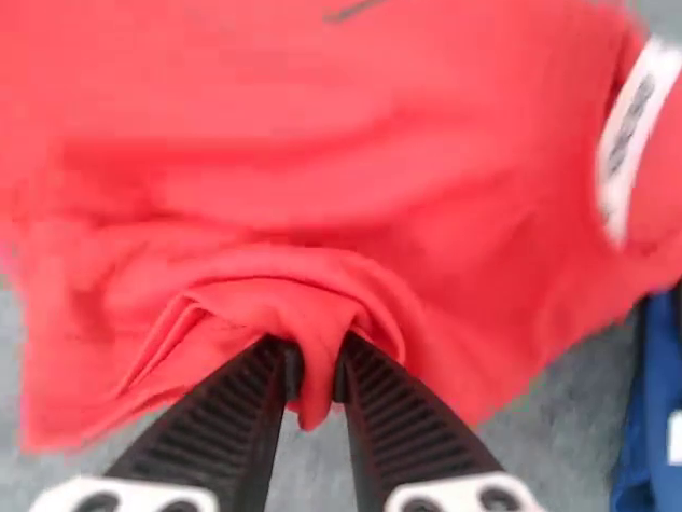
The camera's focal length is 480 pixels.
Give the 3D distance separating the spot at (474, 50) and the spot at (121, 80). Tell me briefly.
9.9 centimeters or so.
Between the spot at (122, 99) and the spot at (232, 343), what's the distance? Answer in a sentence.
I'd say 7.2 centimeters.
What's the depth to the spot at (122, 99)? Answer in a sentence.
The depth is 13.3 centimeters.
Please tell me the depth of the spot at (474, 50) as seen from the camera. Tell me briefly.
13.9 centimeters, roughly.
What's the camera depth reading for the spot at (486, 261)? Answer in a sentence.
It's about 14.4 centimeters away.
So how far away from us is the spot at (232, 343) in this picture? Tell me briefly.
13.0 centimeters or so.
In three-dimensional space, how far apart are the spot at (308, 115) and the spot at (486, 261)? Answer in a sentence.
The distance is about 6.7 centimeters.
